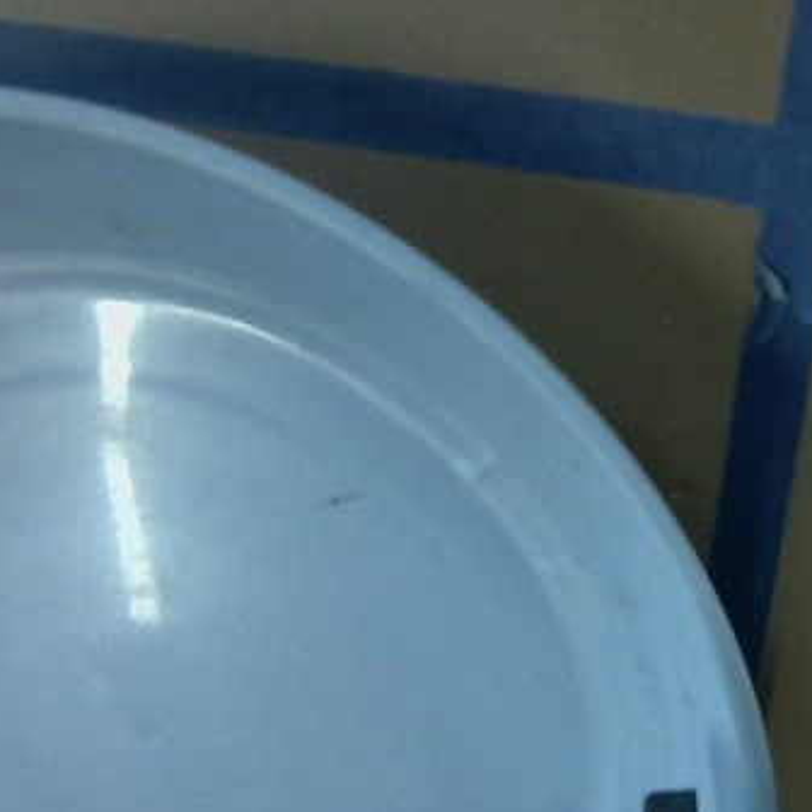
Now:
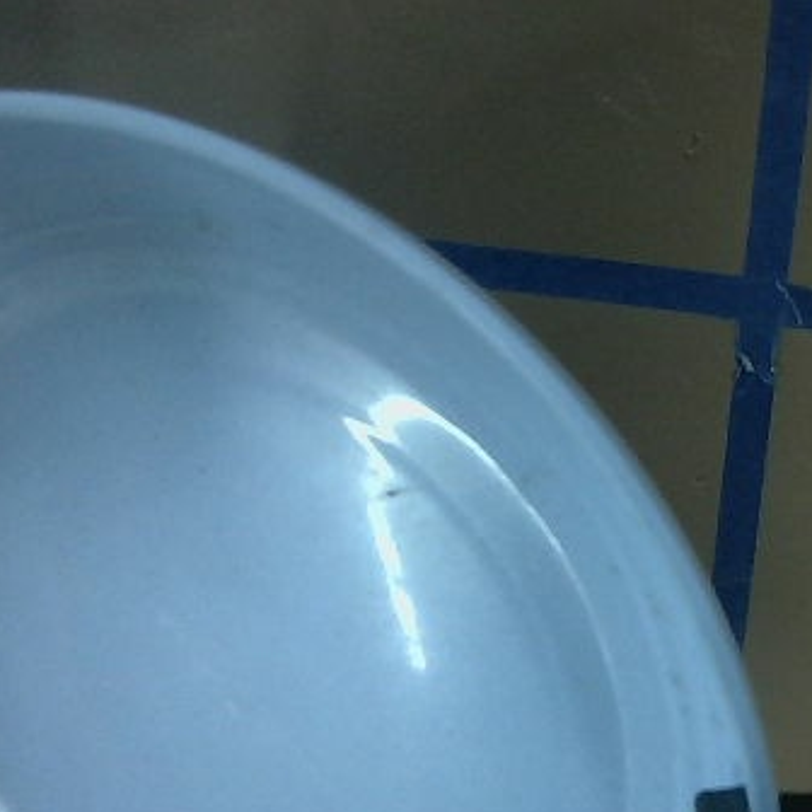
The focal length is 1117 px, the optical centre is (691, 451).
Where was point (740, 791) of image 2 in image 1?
on the gripper
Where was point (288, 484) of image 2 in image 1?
out of view
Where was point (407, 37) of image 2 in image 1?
out of view
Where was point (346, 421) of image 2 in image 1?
out of view
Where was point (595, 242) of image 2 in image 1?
[514, 61]
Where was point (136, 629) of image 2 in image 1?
out of view
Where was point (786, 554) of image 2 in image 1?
out of view
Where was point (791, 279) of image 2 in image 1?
out of view
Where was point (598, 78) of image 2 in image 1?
out of view
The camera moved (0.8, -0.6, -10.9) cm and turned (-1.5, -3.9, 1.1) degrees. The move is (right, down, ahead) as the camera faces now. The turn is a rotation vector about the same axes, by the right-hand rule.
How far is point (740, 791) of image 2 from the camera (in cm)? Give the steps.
In image 1: it moves with the camera, so can't triangulate
Estimated depth: about 15.7 cm
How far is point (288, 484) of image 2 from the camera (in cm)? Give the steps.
In image 1: out of view, so can't triangulate
Estimated depth: about 18.0 cm
